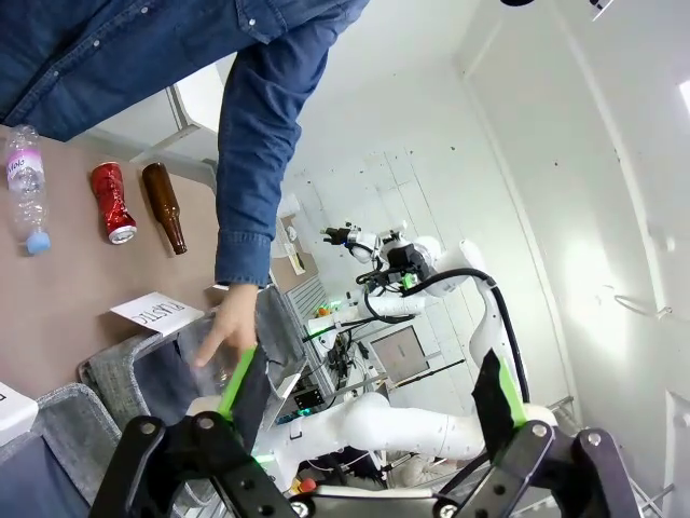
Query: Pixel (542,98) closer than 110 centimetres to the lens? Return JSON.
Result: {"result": false}
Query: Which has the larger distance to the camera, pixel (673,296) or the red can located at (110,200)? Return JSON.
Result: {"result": "pixel (673,296)"}
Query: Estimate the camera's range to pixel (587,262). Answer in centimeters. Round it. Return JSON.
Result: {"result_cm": 252}
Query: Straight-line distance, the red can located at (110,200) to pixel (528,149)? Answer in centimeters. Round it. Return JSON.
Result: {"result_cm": 297}
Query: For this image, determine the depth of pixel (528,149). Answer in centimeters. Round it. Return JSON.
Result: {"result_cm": 276}
